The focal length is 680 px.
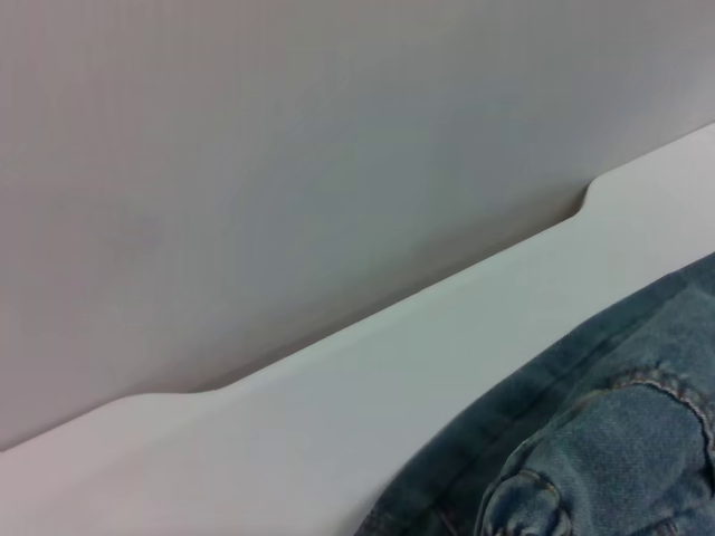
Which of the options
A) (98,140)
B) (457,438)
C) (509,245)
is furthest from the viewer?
(509,245)

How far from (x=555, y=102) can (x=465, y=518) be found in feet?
0.872

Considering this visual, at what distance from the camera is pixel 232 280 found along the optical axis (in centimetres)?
37.5

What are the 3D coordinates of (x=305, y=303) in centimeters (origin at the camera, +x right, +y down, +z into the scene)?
(-2.8, 2.0, 42.8)

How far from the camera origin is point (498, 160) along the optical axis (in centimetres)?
45.1

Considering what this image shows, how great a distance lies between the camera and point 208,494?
348mm

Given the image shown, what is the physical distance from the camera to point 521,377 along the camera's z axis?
0.411 m

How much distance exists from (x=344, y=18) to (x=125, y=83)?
0.335 feet

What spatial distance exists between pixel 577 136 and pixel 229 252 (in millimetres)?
274

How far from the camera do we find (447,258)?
1.616ft

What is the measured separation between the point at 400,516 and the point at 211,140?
20.7 centimetres

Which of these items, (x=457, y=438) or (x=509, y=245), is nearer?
(x=457, y=438)

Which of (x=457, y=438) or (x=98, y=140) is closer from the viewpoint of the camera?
(x=98, y=140)

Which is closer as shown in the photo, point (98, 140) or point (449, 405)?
point (98, 140)

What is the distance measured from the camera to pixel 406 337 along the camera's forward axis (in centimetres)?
42.7

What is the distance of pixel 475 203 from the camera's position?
1.535ft

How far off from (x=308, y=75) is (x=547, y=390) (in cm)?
23.1

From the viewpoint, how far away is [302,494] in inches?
13.81

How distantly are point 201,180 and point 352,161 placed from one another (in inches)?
3.48

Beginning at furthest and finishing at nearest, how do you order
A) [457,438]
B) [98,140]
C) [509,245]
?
[509,245]
[457,438]
[98,140]

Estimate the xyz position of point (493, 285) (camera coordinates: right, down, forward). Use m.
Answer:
(0.097, 0.009, 0.463)

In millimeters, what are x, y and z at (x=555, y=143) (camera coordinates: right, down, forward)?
(143, -90, 478)

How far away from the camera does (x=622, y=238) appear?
0.502 meters
